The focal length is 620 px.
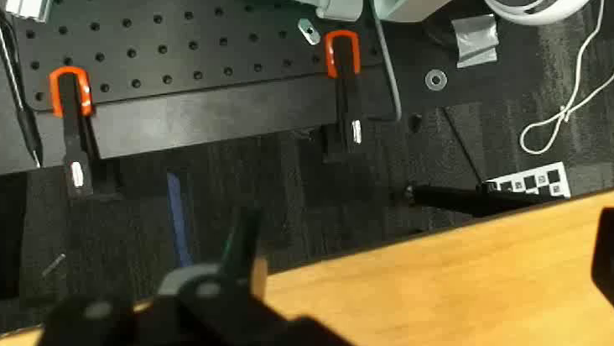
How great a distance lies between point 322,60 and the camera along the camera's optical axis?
531 mm

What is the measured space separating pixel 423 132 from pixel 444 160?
85 mm

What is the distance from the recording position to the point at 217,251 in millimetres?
1410

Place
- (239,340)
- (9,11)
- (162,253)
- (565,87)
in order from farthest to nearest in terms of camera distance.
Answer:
1. (565,87)
2. (162,253)
3. (9,11)
4. (239,340)

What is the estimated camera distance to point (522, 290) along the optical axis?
1.681 feet

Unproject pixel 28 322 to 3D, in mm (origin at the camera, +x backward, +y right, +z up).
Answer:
(-1364, -605, -324)

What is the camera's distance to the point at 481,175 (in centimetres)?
147.5

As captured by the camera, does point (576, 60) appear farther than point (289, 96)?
Yes

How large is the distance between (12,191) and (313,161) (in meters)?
0.656

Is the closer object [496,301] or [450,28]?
[496,301]

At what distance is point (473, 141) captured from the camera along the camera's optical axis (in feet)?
4.822

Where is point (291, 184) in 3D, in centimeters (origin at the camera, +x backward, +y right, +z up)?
(-142.3, -3.6, -2.5)

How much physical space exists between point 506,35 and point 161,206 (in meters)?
0.999

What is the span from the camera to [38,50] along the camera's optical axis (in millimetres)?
500

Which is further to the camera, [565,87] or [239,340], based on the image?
[565,87]

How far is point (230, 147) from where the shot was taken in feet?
4.615

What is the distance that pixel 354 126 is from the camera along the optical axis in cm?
52.9

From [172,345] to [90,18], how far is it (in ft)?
1.470

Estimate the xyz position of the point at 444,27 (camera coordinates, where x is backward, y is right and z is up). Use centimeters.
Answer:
(-54.5, 12.4, 13.1)

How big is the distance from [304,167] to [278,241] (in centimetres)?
18.0

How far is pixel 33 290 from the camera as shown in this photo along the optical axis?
53.67 inches

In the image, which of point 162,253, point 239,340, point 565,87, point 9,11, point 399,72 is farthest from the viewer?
point 565,87

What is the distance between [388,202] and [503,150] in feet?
1.018
